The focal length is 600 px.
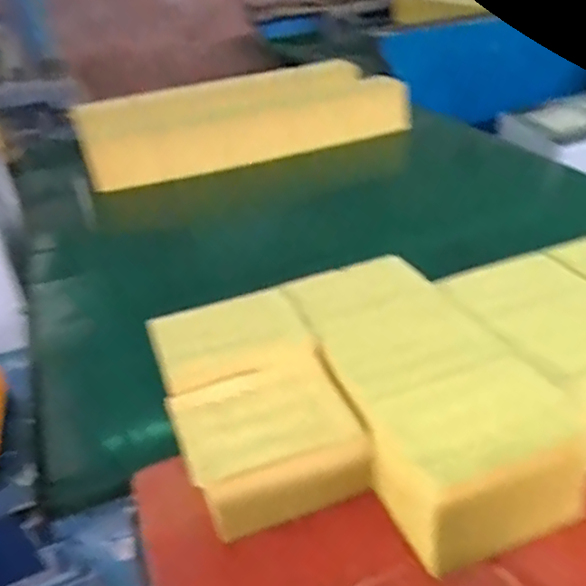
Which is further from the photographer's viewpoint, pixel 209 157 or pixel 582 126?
pixel 582 126

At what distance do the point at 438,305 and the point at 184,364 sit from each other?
28.3 cm

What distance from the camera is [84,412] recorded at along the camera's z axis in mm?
868

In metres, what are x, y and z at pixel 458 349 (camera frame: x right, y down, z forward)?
(0.168, 0.057, 0.612)

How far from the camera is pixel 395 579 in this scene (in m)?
0.531

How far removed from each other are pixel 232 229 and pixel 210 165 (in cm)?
17.4

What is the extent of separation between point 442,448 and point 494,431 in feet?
0.161

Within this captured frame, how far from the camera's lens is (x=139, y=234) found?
1.452 meters

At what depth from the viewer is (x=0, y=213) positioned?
1.394 metres

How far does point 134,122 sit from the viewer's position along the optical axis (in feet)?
4.772

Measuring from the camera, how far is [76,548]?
3.687ft

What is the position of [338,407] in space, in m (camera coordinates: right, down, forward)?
(0.045, 0.113, 0.593)

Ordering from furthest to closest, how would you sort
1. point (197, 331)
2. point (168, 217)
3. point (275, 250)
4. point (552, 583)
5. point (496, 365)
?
point (275, 250) > point (168, 217) > point (197, 331) > point (496, 365) > point (552, 583)

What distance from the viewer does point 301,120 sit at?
61.78 inches

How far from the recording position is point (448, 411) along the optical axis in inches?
21.81

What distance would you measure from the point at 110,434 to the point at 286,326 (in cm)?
39.9

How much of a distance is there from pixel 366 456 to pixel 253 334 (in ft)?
0.625

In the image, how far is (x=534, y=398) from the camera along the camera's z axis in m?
0.543

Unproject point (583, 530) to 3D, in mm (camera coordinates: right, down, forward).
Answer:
(266, 218, 552)

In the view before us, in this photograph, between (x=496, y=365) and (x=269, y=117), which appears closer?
(x=496, y=365)

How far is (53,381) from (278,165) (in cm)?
88.9

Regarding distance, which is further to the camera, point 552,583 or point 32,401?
point 32,401

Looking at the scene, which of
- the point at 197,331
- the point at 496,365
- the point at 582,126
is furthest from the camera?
the point at 582,126
